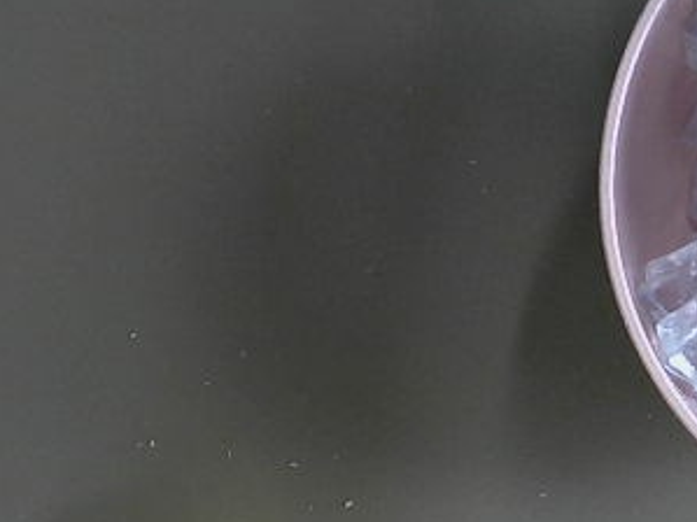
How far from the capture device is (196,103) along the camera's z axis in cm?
38.9

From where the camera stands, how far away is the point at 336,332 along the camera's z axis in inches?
15.07

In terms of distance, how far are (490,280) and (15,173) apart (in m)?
0.176

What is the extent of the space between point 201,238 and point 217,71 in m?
0.061

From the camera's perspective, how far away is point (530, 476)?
0.376m

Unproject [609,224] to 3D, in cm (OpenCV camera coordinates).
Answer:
(6.7, -0.9, 27.6)

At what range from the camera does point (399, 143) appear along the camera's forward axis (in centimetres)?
38.2

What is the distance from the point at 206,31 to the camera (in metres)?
0.389

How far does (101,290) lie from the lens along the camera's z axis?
1.283 feet

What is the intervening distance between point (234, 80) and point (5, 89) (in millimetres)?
84

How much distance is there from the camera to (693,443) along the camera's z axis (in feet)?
1.219

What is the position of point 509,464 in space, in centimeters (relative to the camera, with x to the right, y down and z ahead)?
(5.6, 7.2, 37.6)

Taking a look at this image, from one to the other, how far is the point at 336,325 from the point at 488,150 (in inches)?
3.22

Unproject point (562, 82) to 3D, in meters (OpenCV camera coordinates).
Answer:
(0.075, -0.062, 0.376)

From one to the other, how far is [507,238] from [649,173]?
0.061 meters

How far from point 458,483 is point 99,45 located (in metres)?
0.203

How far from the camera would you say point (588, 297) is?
0.374 metres

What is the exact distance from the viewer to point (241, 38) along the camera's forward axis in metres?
0.388
